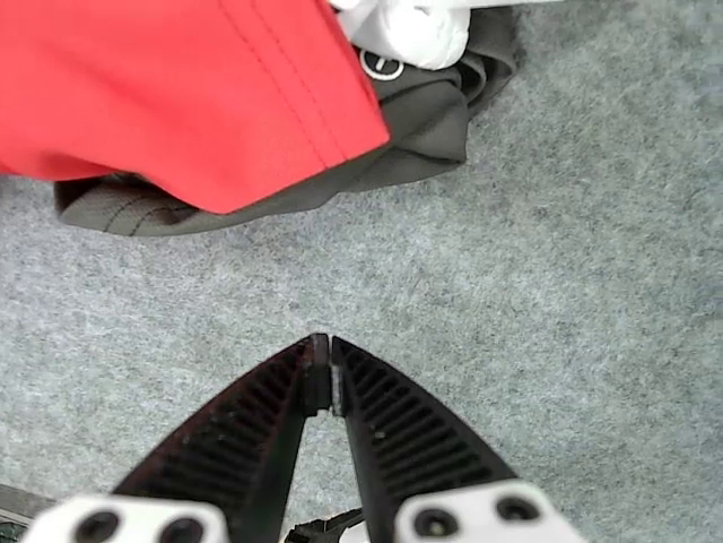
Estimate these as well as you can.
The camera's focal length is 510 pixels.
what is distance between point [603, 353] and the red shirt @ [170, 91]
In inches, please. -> Around 8 inches.
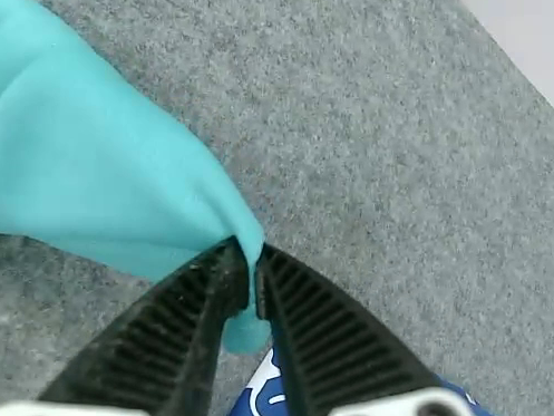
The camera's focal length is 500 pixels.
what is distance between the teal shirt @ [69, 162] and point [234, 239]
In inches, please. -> Around 2 inches.
